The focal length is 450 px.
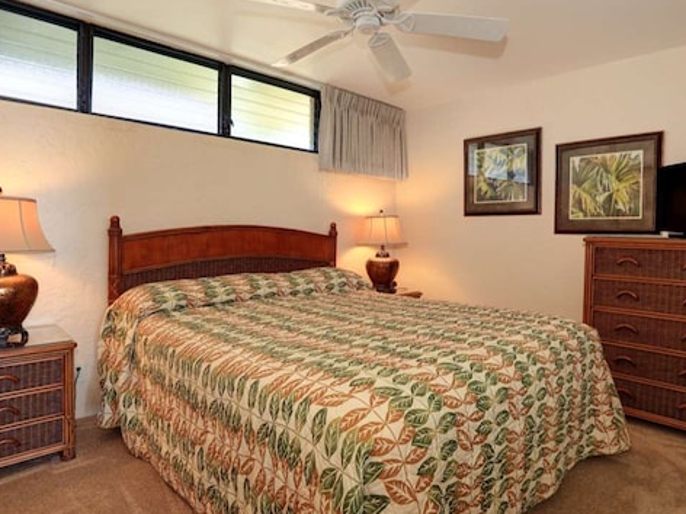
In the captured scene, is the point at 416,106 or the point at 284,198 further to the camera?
the point at 416,106

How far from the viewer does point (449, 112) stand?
4.33 metres

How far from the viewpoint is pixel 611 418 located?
2.36m

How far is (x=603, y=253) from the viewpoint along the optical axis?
2.98 metres

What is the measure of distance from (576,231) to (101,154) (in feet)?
11.5

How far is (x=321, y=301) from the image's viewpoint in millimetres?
2970

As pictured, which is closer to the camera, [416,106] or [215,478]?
[215,478]

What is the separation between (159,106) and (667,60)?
3.56 meters

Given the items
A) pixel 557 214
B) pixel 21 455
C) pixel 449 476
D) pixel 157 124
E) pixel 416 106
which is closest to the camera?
pixel 449 476

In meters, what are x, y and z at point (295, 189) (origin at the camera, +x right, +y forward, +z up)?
(-0.41, 3.87, 0.59)

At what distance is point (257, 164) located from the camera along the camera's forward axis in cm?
358

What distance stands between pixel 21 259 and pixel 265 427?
6.50ft

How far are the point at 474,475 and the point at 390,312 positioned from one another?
1.17m

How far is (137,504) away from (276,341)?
3.16ft

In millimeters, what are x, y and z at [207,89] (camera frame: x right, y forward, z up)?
(-1030, 3324, 1273)

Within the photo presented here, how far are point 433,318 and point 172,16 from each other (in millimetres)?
2385

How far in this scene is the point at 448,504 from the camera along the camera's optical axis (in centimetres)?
135

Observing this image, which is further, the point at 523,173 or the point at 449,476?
the point at 523,173

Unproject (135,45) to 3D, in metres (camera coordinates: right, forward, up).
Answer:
(-1.40, 2.94, 1.43)

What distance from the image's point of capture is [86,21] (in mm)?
2698

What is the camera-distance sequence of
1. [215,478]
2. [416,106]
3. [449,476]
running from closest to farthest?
[449,476], [215,478], [416,106]

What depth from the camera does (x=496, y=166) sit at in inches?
158

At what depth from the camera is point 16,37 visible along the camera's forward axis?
251 cm
